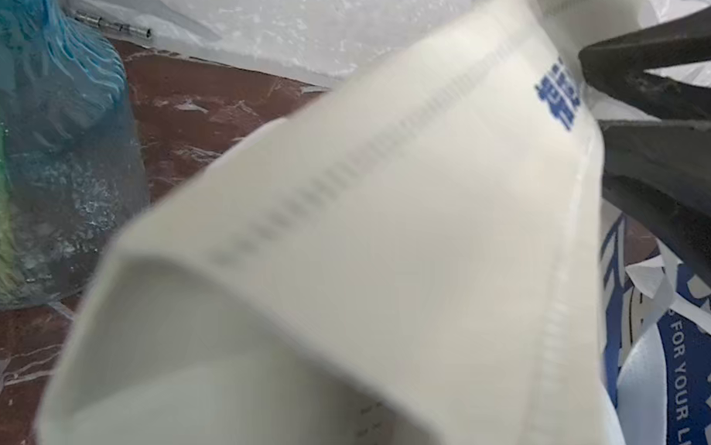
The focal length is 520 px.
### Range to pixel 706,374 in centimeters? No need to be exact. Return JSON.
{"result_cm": 22}

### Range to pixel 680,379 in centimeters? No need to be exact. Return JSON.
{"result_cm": 23}

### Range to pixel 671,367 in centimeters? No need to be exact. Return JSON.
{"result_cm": 24}

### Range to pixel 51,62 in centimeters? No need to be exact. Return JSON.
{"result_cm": 29}

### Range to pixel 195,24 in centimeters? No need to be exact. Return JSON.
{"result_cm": 53}

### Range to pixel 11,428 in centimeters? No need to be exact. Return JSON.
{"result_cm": 31}

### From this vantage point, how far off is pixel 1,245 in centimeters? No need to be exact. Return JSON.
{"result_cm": 32}

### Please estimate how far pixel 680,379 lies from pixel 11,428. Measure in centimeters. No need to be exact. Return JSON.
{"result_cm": 34}

